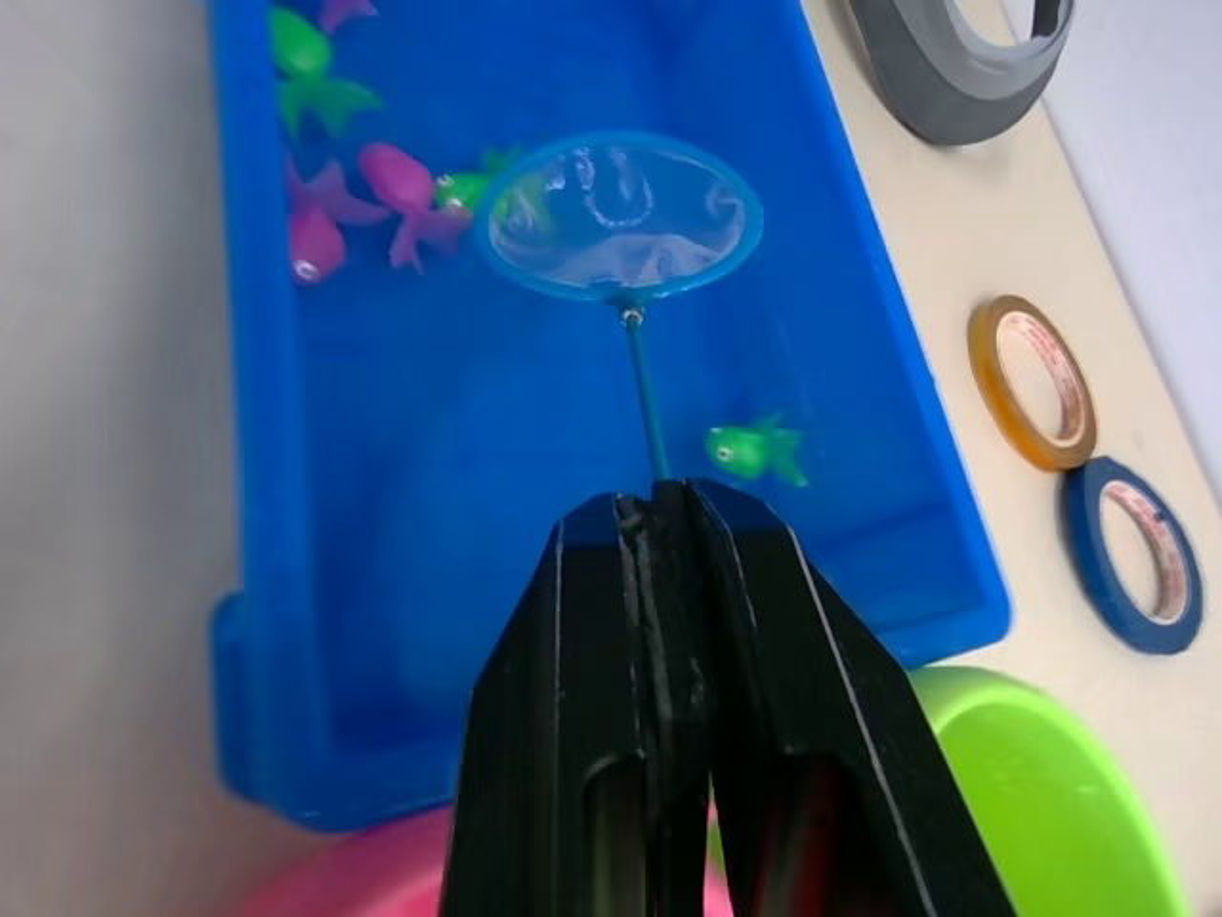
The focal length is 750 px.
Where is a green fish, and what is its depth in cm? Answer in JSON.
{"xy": [755, 453], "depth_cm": 25.2}
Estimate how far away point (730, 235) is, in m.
0.207
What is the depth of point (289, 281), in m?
0.140
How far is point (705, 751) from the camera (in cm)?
6.3
